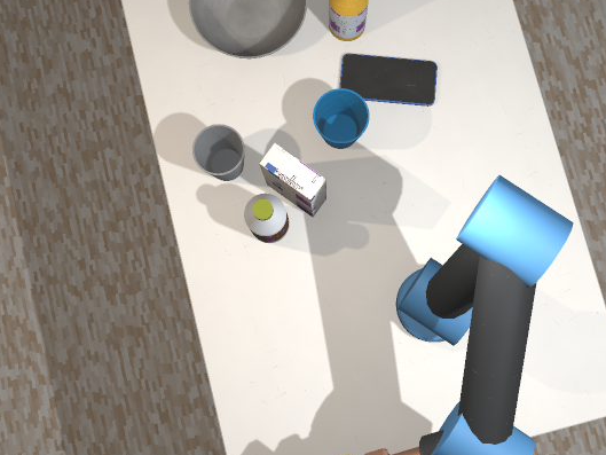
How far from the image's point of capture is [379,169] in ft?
4.786

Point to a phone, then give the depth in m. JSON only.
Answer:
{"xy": [390, 79], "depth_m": 1.470}

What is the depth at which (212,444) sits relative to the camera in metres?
2.195

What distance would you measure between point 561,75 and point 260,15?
3.604 ft

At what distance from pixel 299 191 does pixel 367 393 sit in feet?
1.181

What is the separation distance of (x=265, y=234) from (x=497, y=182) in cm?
45.3

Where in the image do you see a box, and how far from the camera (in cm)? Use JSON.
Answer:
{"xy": [293, 180], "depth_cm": 128.0}

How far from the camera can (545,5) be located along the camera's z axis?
2318 millimetres

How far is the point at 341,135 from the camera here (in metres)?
1.464

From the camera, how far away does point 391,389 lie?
4.634ft

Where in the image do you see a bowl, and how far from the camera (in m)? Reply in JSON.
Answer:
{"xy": [248, 1], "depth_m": 1.498}

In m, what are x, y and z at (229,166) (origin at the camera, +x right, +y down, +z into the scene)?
(-0.121, -0.100, 1.462)

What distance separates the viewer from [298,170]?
1281 millimetres

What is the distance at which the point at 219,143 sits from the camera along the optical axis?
143.6cm

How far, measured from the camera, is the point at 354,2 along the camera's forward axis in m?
1.341

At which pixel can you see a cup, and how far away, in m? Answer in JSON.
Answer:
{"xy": [219, 151], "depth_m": 1.466}

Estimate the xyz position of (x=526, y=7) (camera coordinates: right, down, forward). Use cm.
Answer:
(59.6, -58.7, 231.8)
